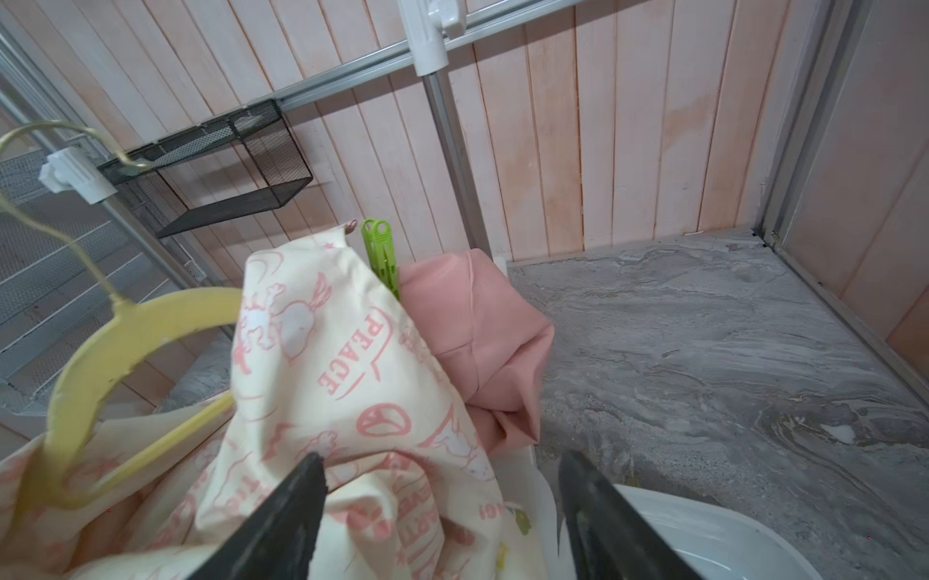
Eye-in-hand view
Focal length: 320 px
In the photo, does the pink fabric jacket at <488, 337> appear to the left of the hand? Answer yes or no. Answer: no
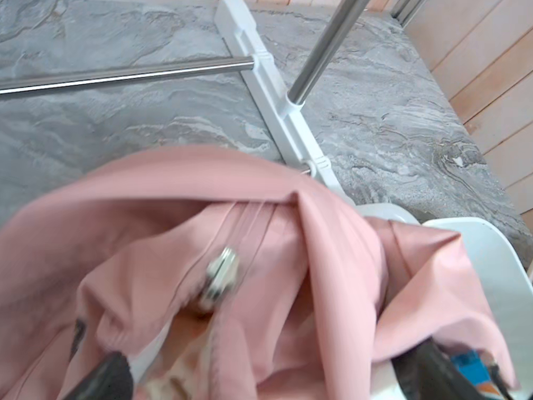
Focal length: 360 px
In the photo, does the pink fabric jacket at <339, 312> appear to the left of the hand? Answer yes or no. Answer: no
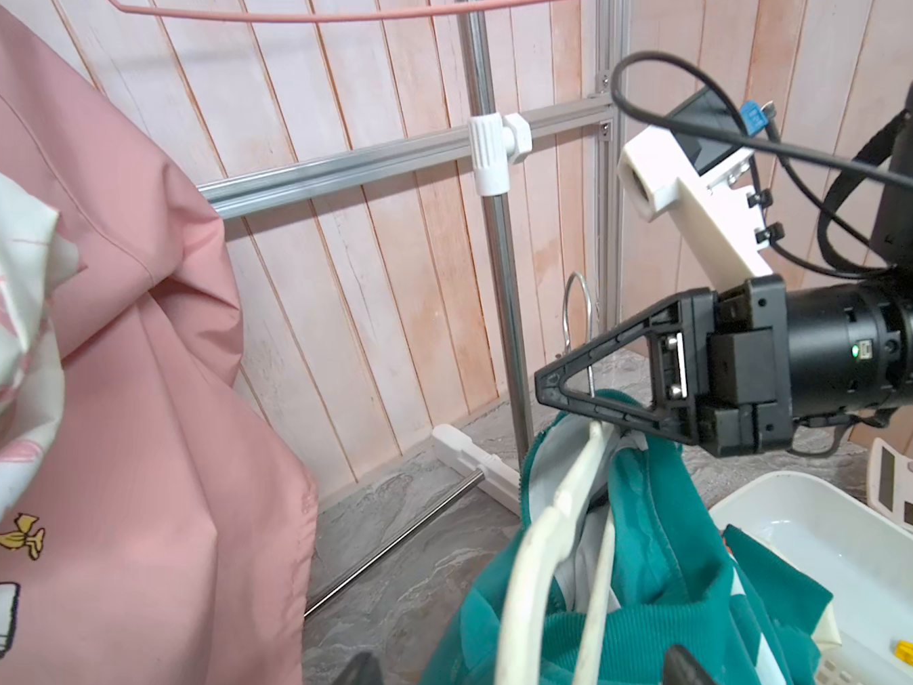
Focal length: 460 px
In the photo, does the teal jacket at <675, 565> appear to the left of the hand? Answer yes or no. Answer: no
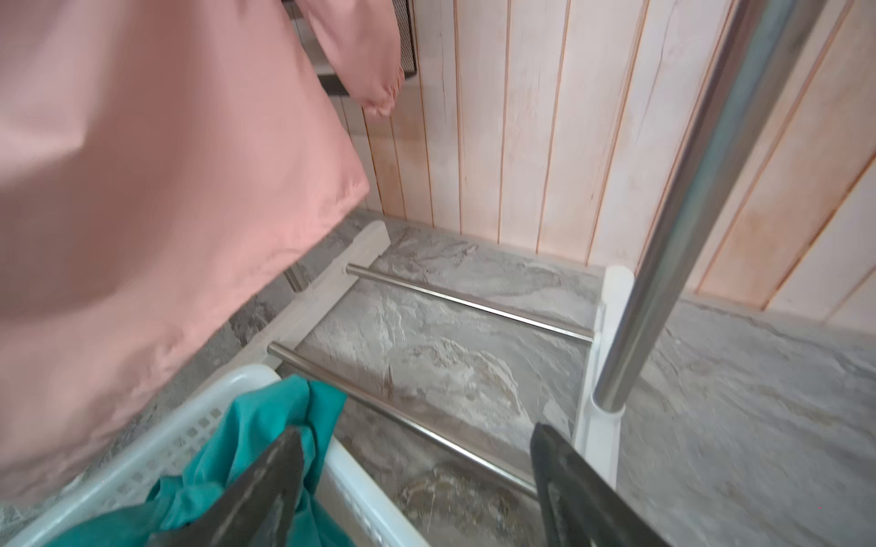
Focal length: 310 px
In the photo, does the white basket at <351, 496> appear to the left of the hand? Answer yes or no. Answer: yes
